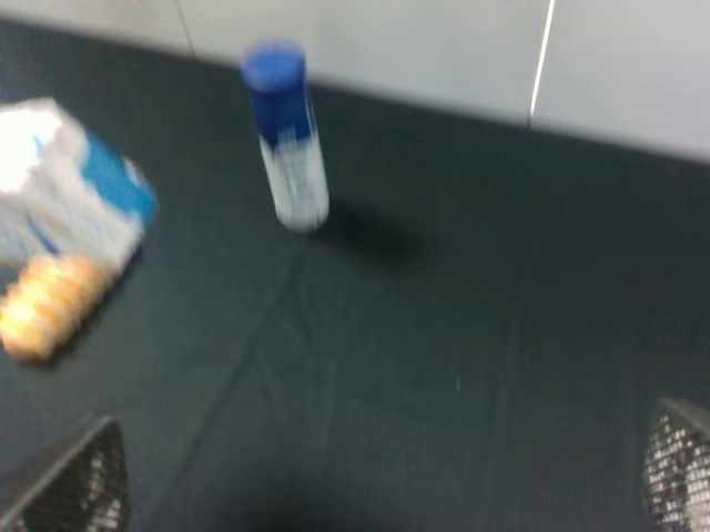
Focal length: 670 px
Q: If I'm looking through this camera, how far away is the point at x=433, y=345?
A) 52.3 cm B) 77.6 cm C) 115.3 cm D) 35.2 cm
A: A) 52.3 cm
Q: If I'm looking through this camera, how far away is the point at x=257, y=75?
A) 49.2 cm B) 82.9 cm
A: A) 49.2 cm
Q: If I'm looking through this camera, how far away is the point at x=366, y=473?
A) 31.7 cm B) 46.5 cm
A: B) 46.5 cm
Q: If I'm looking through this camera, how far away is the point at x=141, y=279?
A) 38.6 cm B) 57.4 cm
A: B) 57.4 cm
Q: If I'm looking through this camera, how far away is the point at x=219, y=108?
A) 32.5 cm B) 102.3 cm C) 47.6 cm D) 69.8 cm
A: D) 69.8 cm
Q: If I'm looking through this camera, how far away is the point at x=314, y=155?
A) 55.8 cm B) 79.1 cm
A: A) 55.8 cm
